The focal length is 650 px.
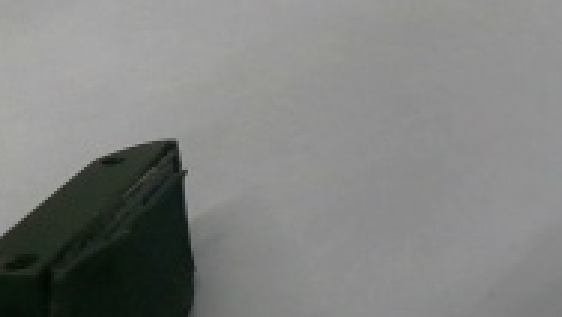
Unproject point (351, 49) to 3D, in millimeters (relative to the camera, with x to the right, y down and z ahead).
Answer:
(14, -21, 124)

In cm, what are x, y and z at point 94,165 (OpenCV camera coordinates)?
(-2.3, 0.1, 8.7)

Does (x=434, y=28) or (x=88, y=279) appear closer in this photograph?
(x=88, y=279)

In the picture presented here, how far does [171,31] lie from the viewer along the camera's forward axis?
0.432 ft

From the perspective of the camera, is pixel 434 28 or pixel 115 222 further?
pixel 434 28

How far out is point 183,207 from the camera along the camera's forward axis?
0.303ft

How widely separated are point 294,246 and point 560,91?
5.6 centimetres

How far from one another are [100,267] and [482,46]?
0.08 meters

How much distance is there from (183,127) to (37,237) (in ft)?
0.17

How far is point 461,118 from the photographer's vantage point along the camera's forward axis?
113 millimetres

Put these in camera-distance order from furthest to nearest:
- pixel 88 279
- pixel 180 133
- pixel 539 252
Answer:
1. pixel 180 133
2. pixel 539 252
3. pixel 88 279

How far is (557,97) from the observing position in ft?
0.37

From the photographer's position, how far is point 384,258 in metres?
0.10

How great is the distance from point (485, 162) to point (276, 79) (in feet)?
0.14

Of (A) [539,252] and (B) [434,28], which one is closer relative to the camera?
(A) [539,252]

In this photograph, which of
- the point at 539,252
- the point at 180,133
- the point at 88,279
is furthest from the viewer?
the point at 180,133

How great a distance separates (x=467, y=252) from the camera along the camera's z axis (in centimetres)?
10.1

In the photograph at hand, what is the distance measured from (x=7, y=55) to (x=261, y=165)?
5.5cm

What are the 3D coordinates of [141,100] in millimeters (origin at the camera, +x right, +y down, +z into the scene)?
(-24, -10, 125)

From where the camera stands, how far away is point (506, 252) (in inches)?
3.95

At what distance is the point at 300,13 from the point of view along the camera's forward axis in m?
0.13

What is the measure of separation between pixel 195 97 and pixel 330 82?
25mm

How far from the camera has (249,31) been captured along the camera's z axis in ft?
0.42
